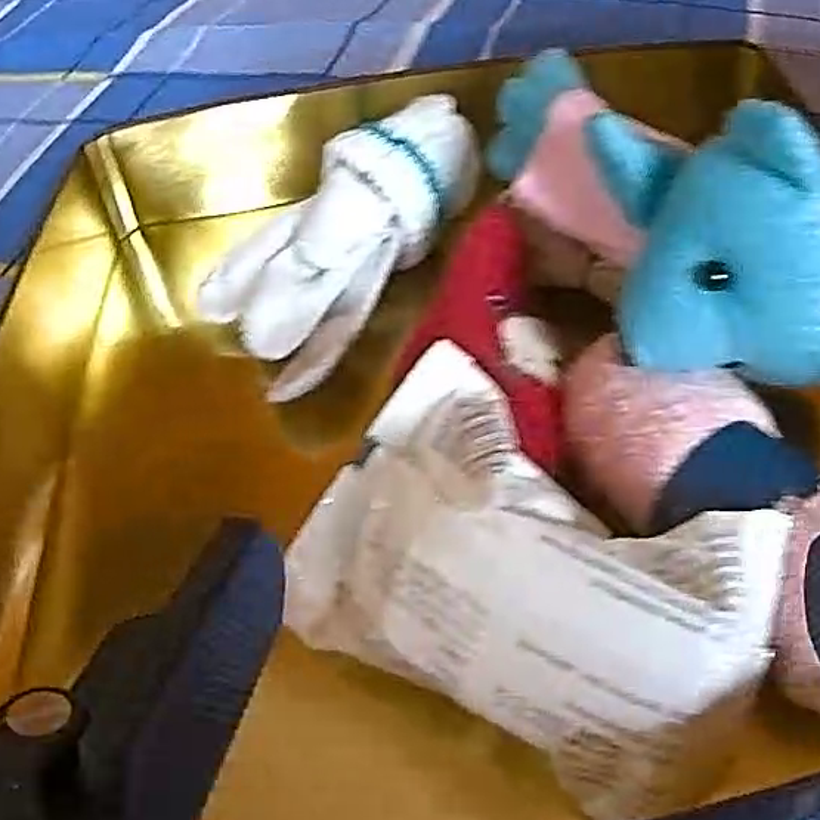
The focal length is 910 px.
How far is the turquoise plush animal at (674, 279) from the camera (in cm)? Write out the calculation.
Physical size ≈ 6.1 cm
Edges: (653, 368), (708, 141)
Size in pixels = sqrt((708 - 653)^2 + (368 - 141)^2) = 234 px
Depth = focal length * physical size / size in pixels = 910 * 6.1 / 234 = 23.7 cm
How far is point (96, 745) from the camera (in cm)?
6.7
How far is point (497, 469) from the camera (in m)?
0.206
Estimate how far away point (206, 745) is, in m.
0.082
